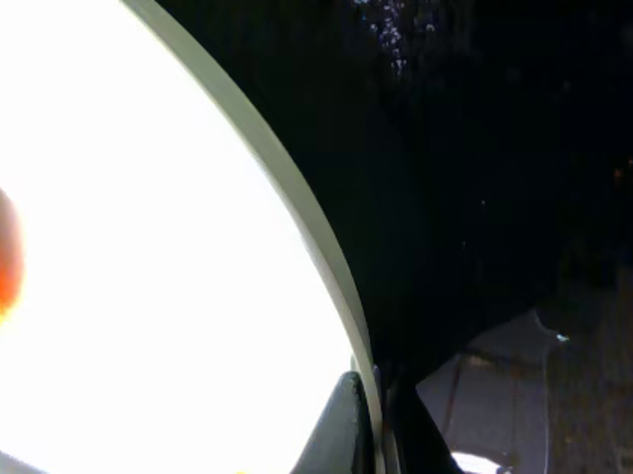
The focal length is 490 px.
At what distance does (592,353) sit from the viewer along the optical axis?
84 millimetres

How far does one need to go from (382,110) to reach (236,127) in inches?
0.87

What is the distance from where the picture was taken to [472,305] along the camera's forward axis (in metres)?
0.09

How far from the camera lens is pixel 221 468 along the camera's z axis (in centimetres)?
12.7

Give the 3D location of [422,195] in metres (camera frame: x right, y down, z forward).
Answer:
(0.017, -0.007, 0.079)

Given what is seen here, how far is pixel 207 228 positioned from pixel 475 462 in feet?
0.26

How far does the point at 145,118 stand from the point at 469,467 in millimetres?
101

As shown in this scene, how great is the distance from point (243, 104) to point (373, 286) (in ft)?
0.12

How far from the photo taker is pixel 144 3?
2.84 inches

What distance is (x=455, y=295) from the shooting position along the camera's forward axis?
87 millimetres

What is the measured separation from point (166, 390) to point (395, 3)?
0.10 m

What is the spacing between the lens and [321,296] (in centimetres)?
8.7

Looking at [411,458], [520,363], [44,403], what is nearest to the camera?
[411,458]

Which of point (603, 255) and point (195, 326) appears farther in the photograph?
point (195, 326)

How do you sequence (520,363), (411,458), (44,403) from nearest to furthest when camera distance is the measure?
(411,458) < (520,363) < (44,403)

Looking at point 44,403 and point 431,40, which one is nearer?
point 431,40

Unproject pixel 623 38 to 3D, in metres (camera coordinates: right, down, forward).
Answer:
(0.039, -0.025, 0.058)

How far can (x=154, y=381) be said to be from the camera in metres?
0.12

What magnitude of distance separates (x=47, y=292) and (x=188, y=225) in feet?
0.16

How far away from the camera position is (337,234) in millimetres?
83

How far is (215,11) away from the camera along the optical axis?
0.07 m

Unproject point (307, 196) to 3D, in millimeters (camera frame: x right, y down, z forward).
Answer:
(-1, -6, 79)
